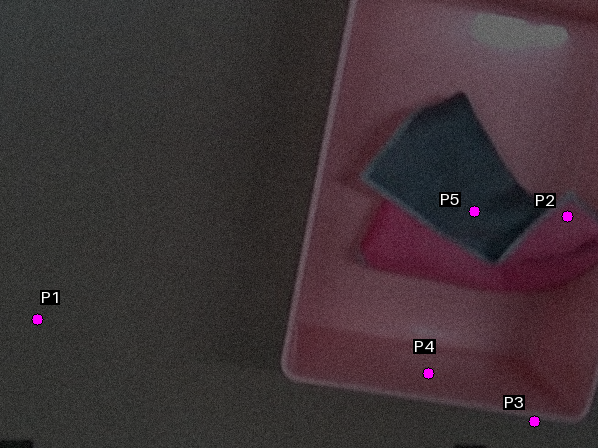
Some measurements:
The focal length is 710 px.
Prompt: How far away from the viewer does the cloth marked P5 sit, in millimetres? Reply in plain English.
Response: The cloth marked P5 is at a depth of 580 millimeters.

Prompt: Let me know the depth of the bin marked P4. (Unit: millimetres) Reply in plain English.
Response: Measured from the camera, the bin marked P4 is 569 millimeters away.

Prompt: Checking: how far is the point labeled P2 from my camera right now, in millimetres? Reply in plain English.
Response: The point labeled P2 lies at roughly 563 millimeters from the camera.

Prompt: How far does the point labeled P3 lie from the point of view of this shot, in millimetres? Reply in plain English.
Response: The photo places the point labeled P3 at a depth of 652 millimeters.

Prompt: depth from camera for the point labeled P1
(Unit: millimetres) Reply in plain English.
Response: The point labeled P1 sits 607 millimeters from the camera.

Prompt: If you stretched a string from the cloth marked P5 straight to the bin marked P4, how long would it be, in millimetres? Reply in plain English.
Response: The straight-line distance between the cloth marked P5 and the bin marked P4 is 137 millimeters.

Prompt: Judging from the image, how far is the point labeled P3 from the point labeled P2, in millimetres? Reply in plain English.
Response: The point labeled P2 lies at a distance from the point labeled P3 of about 207 millimeters.

